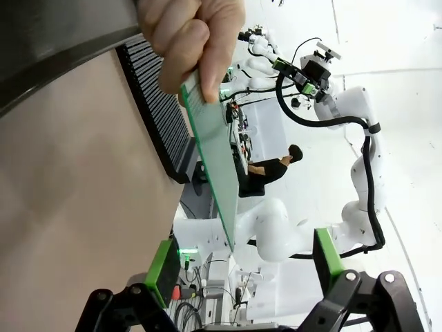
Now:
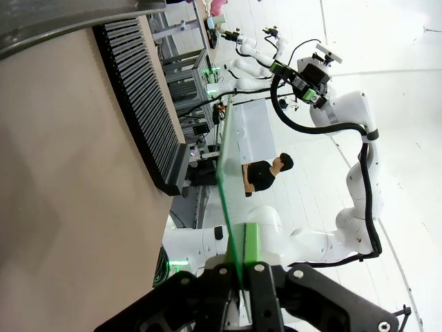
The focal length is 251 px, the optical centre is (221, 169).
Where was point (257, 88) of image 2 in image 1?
[269, 86]
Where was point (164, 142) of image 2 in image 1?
[176, 134]
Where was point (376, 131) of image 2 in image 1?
[377, 124]
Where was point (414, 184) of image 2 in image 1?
[426, 184]
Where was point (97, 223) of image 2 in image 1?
[112, 201]
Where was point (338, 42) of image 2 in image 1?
[350, 41]
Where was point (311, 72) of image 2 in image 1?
[312, 69]
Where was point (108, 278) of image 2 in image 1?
[120, 251]
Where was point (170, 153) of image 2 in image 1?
[181, 145]
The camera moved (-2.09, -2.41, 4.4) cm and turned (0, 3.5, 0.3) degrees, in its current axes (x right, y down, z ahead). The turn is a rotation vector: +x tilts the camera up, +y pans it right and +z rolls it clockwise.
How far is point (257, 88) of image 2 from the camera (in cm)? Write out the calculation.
Match in image 1: (269, 86)
Lens distortion: too large to triangulate
Depth ≈ 231.3 cm
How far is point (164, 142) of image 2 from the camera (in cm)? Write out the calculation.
Match in image 1: (176, 134)
Lens distortion: small
With the camera's turn undone = (176, 134) rotated by (0, -3.5, -0.3) degrees = (160, 134)
Parallax in y = 134 - 142 = -8 px, too small to triangulate
Depth ≈ 56.5 cm
